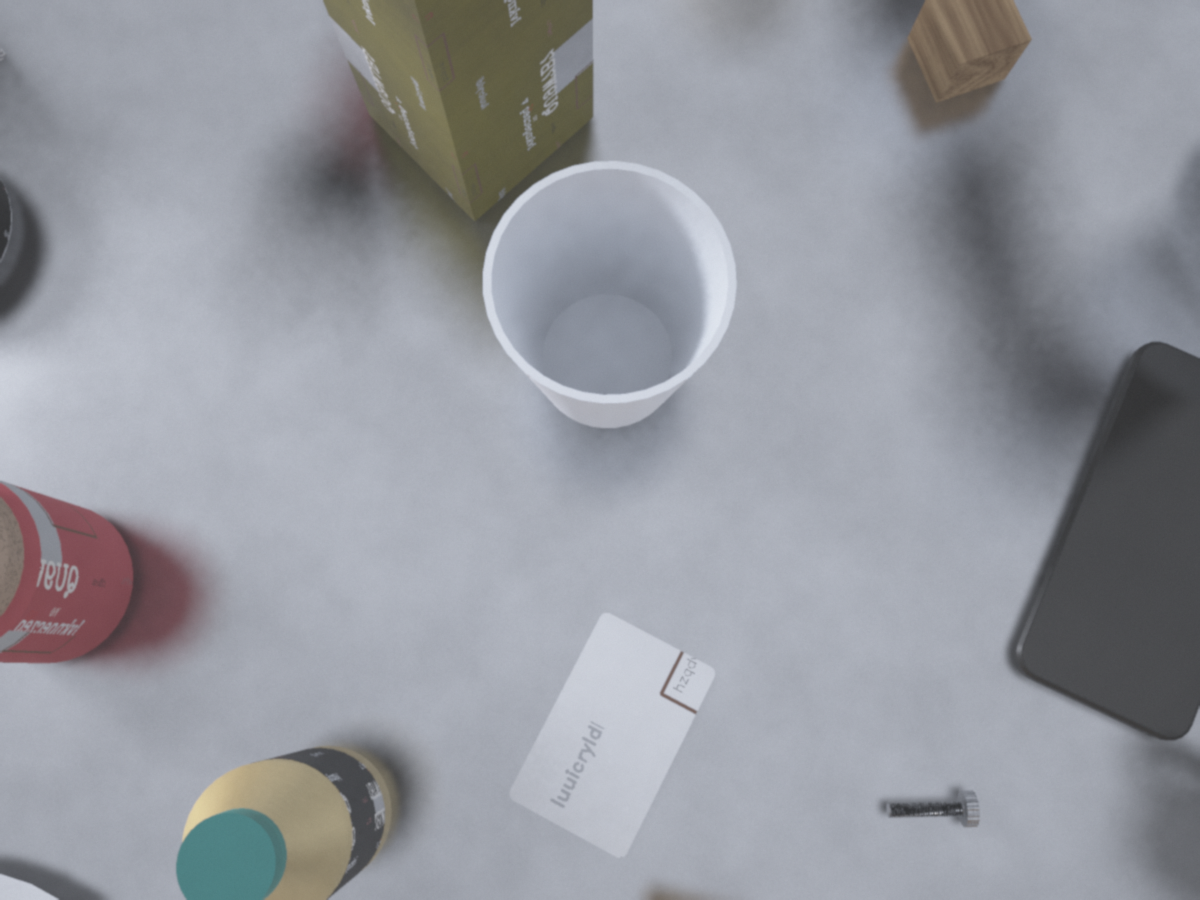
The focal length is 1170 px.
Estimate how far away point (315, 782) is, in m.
0.393
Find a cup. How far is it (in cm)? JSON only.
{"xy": [609, 288], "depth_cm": 51.2}
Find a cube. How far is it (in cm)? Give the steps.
Position in the image: (967, 43)
Opposite edges: (915, 56), (1022, 20)
Apparent size = √((1022 - 915)² + (56 - 20)²) = 113 px
Actual size ≈ 4.8 cm
Depth = focal length · actual size / apparent size = 1170 · 4.8 / 113 = 49.7 cm
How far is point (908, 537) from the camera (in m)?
0.501
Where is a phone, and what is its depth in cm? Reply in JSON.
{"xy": [1129, 560], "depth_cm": 49.1}
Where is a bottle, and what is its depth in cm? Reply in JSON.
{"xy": [285, 828], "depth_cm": 37.1}
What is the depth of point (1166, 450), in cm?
50.0
